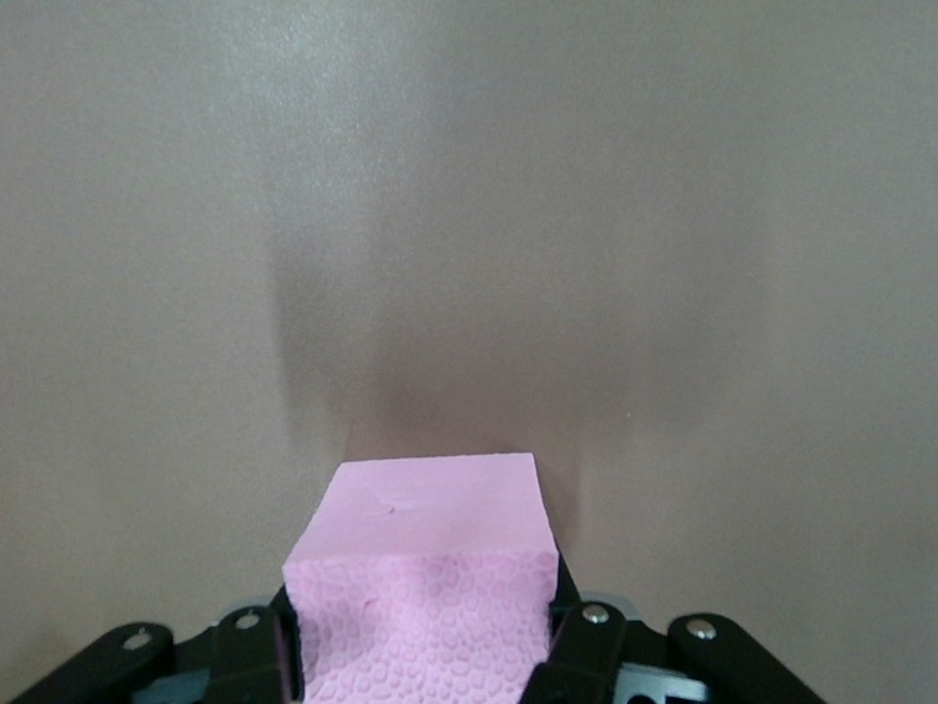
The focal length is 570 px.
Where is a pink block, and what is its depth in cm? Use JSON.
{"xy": [421, 568], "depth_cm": 11.7}
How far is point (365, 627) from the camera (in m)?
0.118
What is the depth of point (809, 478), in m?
0.180
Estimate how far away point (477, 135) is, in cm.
16.1
